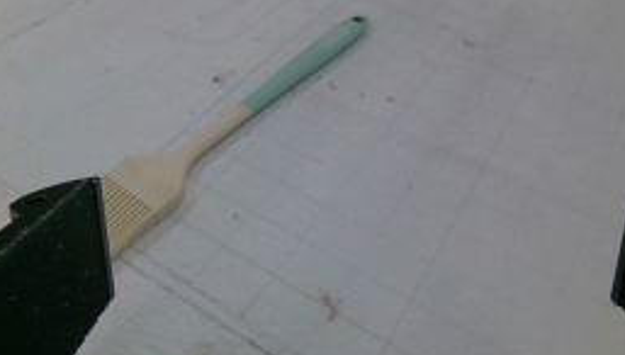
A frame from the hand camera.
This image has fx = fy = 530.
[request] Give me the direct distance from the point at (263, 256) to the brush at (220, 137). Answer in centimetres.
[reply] ~6.6 centimeters
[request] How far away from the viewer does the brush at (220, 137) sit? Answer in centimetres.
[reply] That's 24.2 centimeters.
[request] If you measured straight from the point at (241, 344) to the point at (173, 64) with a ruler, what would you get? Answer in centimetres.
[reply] Approximately 16.1 centimeters.
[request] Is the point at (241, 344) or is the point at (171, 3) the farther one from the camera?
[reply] I'd go with the point at (171, 3).
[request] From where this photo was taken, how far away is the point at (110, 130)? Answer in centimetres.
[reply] The depth is 24.4 centimeters.
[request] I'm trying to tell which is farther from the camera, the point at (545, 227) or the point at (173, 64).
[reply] Probably the point at (173, 64).
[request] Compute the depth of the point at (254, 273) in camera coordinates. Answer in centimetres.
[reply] The camera is 19.8 centimeters from the point at (254, 273).
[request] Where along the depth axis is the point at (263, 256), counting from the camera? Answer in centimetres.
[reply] Approximately 20.3 centimeters.
